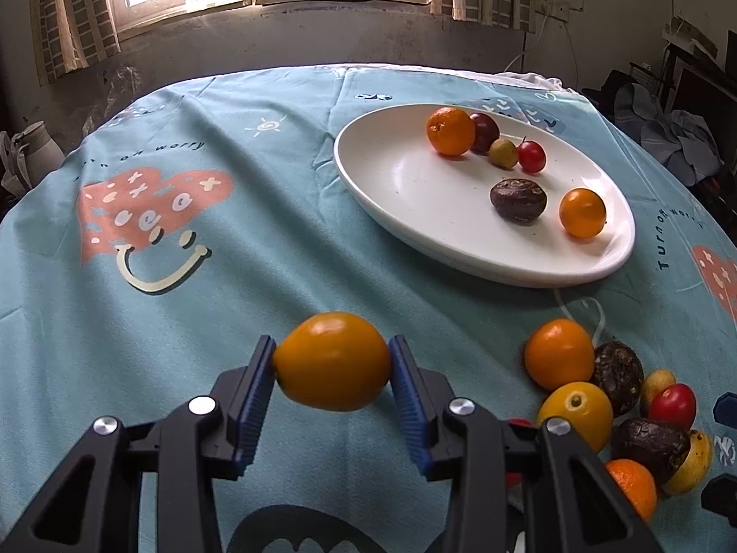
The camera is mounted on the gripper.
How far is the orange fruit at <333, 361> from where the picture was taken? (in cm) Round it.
10 centimeters.

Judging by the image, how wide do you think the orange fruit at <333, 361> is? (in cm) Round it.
4 centimeters.

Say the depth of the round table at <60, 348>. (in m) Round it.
0.15 meters.

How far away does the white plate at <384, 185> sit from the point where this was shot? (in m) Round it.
0.25 meters.

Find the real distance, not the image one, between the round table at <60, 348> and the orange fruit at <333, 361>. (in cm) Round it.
18 centimeters.

